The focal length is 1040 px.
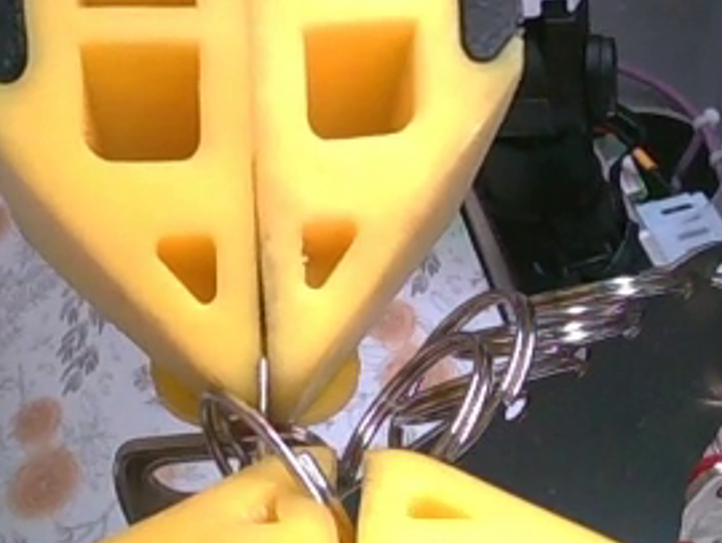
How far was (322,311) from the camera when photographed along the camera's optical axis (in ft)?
0.30

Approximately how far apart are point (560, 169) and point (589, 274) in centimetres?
5.9

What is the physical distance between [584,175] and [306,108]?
48.9 cm

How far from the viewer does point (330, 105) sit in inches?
3.87

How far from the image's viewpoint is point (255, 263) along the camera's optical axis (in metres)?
0.09

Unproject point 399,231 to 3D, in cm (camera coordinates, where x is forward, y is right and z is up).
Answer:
(9.1, 0.3, 0.4)

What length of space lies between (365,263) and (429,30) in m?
0.02

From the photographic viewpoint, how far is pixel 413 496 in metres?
0.09

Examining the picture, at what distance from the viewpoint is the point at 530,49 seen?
0.50 meters

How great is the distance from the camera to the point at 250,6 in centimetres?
8.8

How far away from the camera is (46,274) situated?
2.161 ft

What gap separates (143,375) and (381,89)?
0.51 m

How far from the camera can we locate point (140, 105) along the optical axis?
0.308 ft

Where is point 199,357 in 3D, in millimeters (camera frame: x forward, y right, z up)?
(89, -14, -7)

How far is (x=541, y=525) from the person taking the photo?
8.0 cm

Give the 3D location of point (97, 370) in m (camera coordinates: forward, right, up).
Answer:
(0.600, -0.150, -0.055)

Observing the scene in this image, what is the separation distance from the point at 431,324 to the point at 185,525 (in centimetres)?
49.3

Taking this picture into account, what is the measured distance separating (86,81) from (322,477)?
0.04 m
